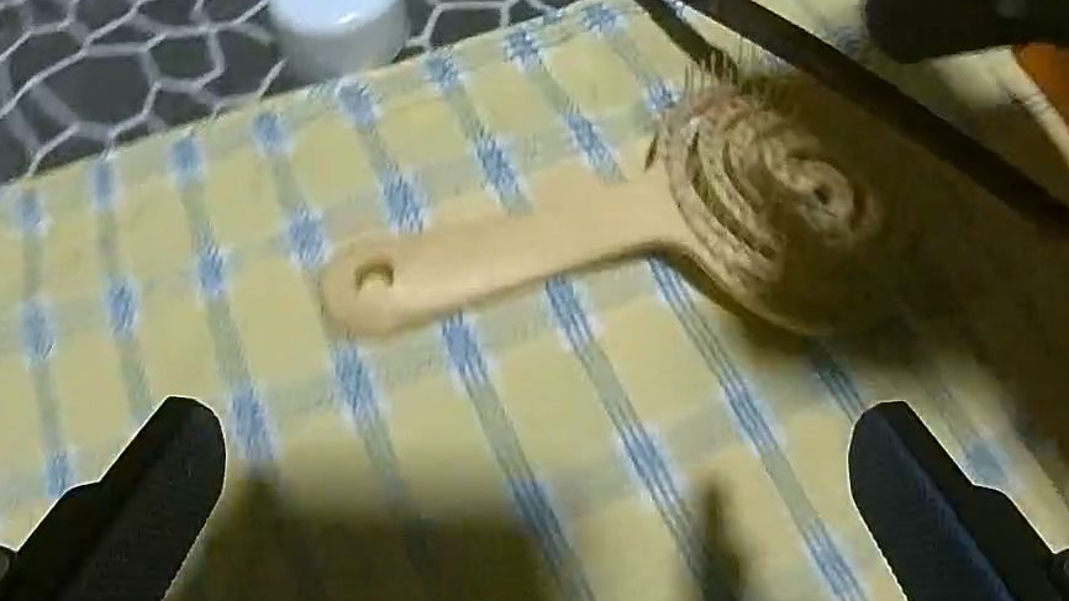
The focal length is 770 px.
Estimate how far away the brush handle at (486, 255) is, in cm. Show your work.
Actual size: about 9.8 cm
Edge pixels: (323, 300), (675, 205)
Size in the image = sqrt((675 - 323)^2 + (300 - 205)^2) = 365 px
Depth = focal length * actual size / size in the image = 770 * 9.8 / 365 = 20.7 cm
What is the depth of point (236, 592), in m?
0.151
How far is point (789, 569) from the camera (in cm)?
15.9
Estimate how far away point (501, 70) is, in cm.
24.0
